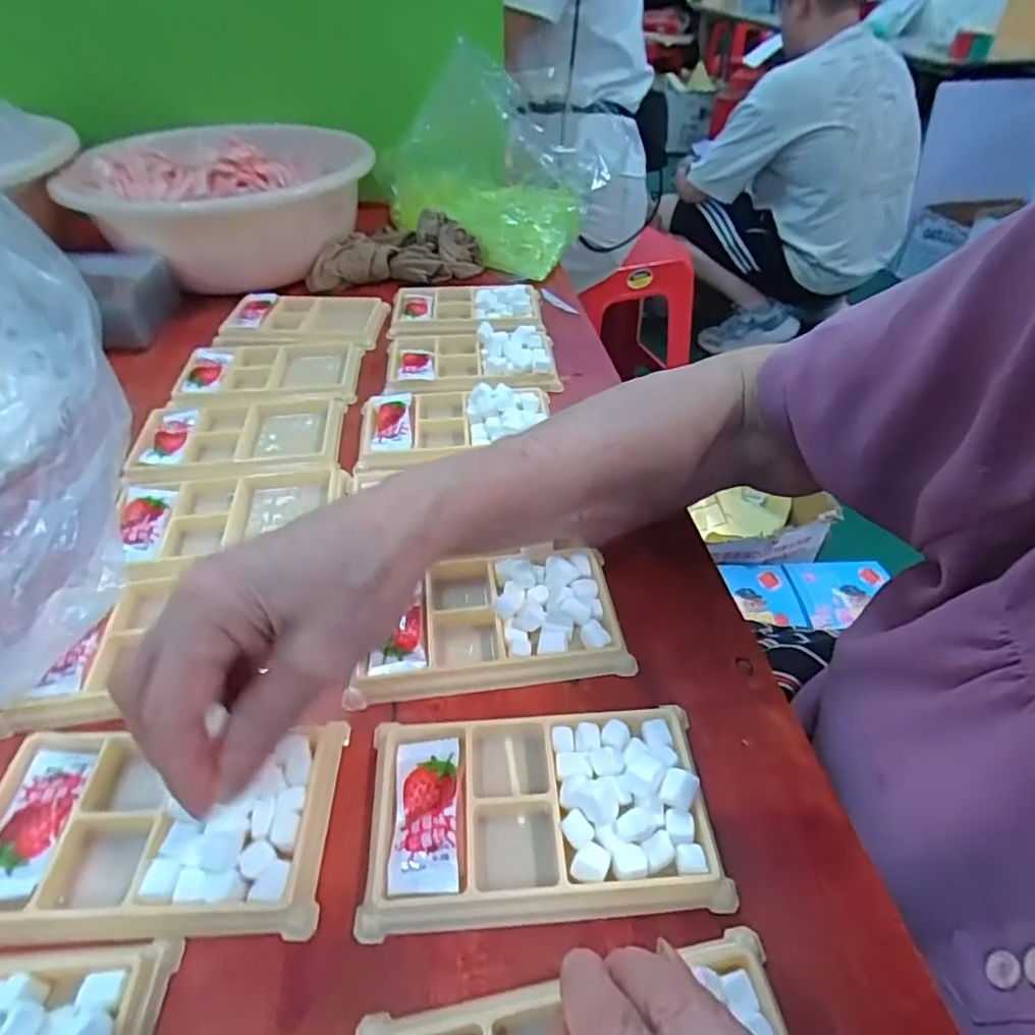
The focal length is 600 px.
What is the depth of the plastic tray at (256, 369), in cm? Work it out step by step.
Opposite edges: (182, 371), (360, 373)
Physical span: about 14.1 cm
Span in pixels = sqrt((360 - 182)^2 + (373 - 371)^2) = 178 px
Depth = focal length * physical span / span in pixels = 600 * 14.1 / 178 = 47.5 cm
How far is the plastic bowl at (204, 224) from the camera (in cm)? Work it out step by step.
Opposite edges: (47, 187), (357, 187)
Physical span: about 30.7 cm
Span in pixels = 357 - 47 = 310 px
Depth = focal length * physical span / span in pixels = 600 * 30.7 / 310 = 59.4 cm
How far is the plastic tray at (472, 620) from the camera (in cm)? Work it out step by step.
Opposite edges: (343, 693), (634, 656)
Physical span: about 14.8 cm
Span in pixels = sqrt((634 - 343)^2 + (693 - 656)^2) = 293 px
Depth = focal length * physical span / span in pixels = 600 * 14.8 / 293 = 30.3 cm
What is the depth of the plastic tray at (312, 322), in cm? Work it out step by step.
Opposite edges: (225, 319), (383, 326)
Physical span: about 14.1 cm
Span in pixels = sqrt((383 - 225)^2 + (326 - 319)^2) = 158 px
Depth = focal length * physical span / span in pixels = 600 * 14.1 / 158 = 53.5 cm
